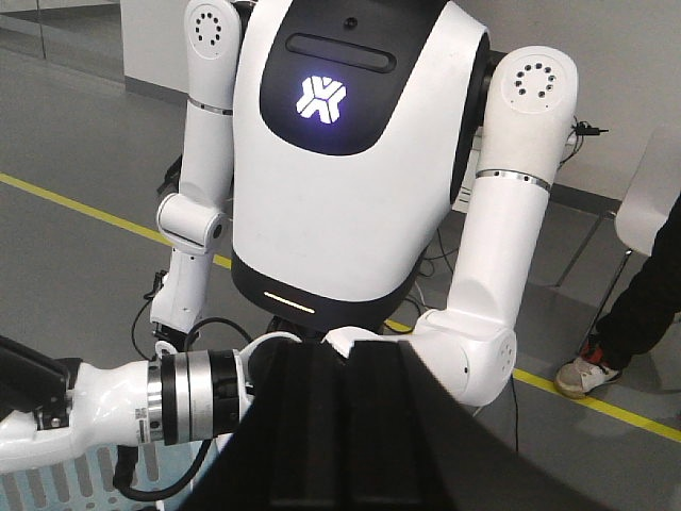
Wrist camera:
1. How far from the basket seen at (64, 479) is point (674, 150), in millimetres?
2330 mm
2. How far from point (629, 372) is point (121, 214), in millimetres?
2299 mm
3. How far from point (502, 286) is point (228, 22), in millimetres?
485 mm
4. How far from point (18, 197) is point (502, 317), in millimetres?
2541 mm
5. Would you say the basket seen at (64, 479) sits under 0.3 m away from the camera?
No
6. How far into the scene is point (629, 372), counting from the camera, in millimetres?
2076 mm
